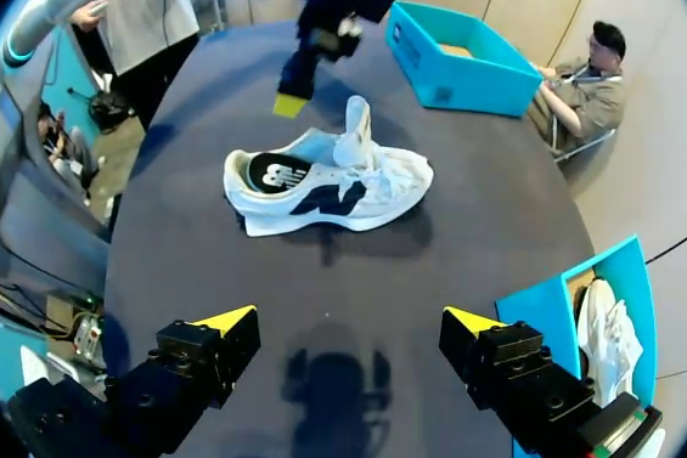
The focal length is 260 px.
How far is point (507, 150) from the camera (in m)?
0.470
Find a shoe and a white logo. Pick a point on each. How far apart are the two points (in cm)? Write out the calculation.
Shoe: at (348, 181), depth ≈ 30.7 cm
White logo: at (280, 175), depth ≈ 30.8 cm
Gap across the image ≈ 8.5 cm
Depth gap = 30.8 − 30.7 = 0.1 cm
Total distance = √(gap across the image² + depth gap²) = √(8.5² + 0.1²) = 8.5 cm
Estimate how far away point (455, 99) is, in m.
0.477
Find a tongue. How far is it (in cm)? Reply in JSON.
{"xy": [353, 151], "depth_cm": 25.3}
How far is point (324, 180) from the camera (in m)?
0.286
